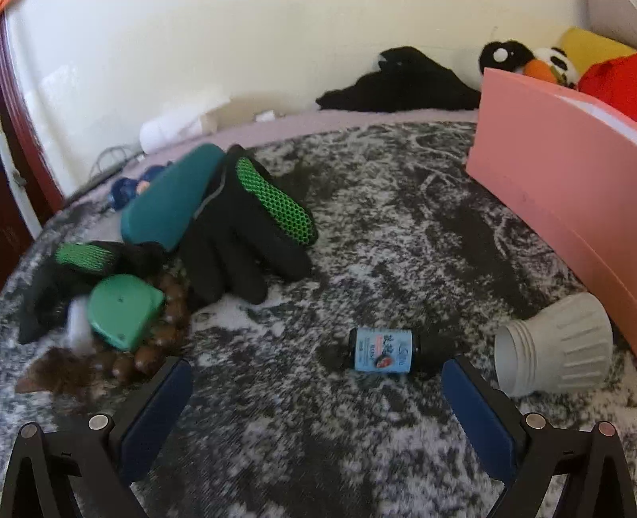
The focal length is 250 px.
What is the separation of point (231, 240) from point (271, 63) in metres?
0.507

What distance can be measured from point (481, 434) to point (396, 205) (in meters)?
0.228

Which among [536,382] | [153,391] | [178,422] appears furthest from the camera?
[178,422]

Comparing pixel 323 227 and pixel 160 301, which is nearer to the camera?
pixel 160 301

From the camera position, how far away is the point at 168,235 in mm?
242

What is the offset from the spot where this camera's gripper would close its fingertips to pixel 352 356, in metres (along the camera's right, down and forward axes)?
(0.020, 0.013, 0.022)

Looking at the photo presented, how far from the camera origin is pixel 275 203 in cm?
21.7

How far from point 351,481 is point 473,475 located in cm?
6.4

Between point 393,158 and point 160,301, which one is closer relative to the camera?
point 160,301

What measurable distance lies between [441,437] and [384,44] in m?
0.693

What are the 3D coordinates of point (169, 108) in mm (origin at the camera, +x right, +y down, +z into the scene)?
(-346, -378, 529)

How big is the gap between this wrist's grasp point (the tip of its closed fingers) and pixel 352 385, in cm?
4.2

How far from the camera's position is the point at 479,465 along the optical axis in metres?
0.105

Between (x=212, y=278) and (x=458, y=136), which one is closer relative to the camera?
(x=212, y=278)

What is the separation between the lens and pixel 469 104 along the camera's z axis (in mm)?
467

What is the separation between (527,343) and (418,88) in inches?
21.87

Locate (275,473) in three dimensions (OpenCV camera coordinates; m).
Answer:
(-0.021, 0.105, 0.120)

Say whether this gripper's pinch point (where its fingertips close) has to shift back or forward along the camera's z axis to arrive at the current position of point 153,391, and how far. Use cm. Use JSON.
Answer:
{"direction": "back", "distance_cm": 5.4}

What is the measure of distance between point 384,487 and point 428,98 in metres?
0.604

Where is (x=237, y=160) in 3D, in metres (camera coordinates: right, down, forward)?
(-0.072, -0.099, 0.239)

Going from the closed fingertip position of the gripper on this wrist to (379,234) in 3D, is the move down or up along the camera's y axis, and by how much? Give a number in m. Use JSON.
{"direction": "up", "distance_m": 0.064}

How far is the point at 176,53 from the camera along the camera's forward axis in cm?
43.9

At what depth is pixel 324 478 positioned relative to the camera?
11.6 centimetres

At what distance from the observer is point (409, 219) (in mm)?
246

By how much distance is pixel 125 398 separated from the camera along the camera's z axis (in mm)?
150

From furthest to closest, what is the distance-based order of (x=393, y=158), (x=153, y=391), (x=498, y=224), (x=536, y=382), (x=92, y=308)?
1. (x=393, y=158)
2. (x=498, y=224)
3. (x=92, y=308)
4. (x=536, y=382)
5. (x=153, y=391)

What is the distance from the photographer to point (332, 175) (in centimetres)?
31.2
